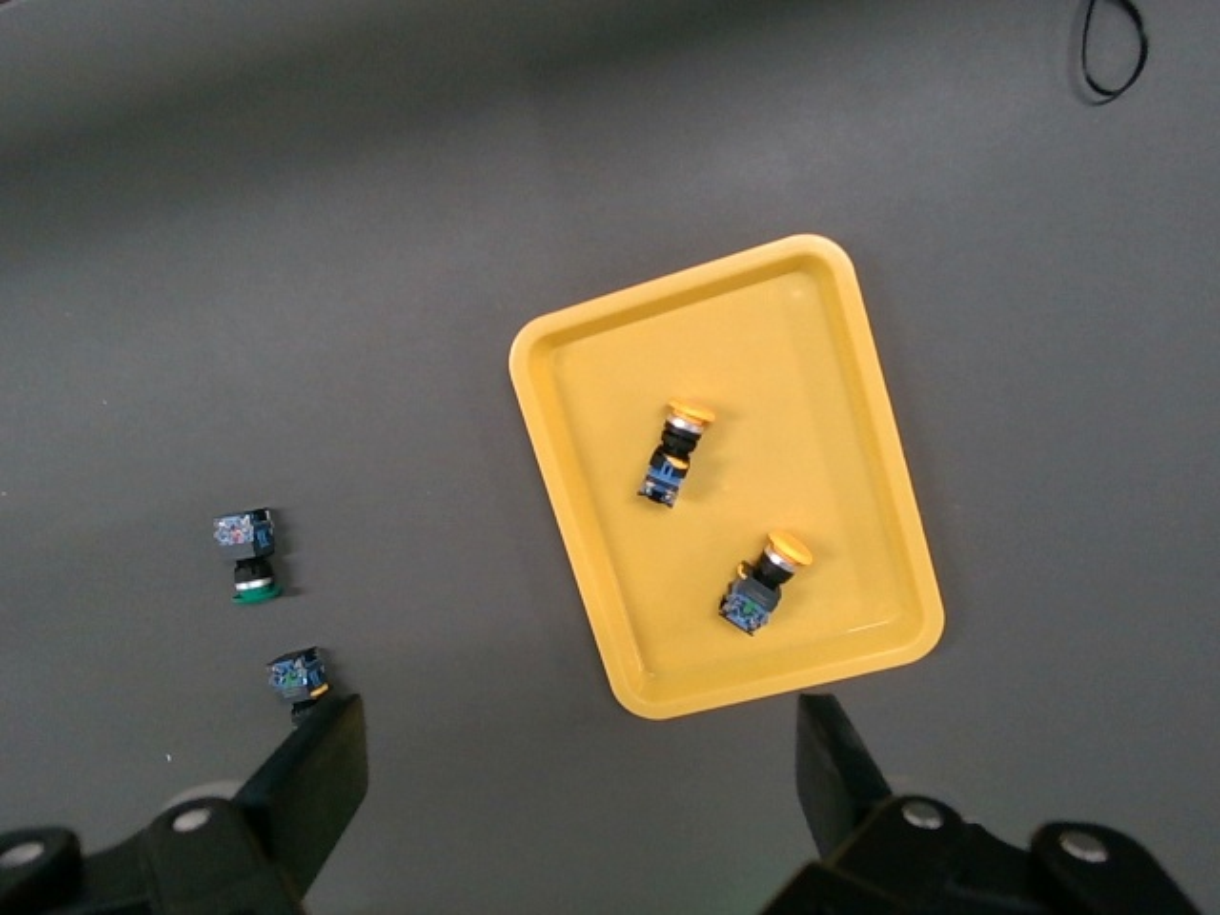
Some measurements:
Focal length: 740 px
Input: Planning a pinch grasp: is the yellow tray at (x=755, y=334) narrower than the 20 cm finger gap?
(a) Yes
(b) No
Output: b
